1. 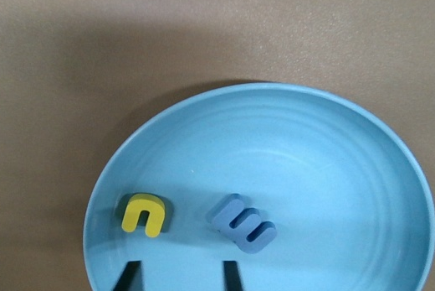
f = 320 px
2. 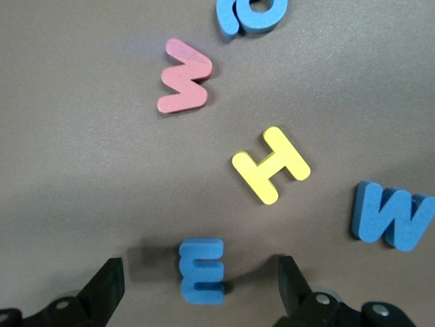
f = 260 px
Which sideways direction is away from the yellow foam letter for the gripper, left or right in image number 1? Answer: right
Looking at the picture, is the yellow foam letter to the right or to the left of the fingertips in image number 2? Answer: right
